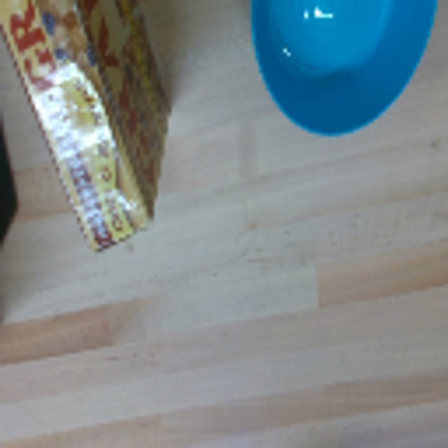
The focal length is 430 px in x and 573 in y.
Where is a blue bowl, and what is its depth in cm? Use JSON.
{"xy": [334, 68], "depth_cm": 33.8}
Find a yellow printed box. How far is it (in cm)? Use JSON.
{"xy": [89, 68], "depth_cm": 19.5}
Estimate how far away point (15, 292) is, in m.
0.41
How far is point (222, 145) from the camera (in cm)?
36.4
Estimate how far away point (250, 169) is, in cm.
37.2
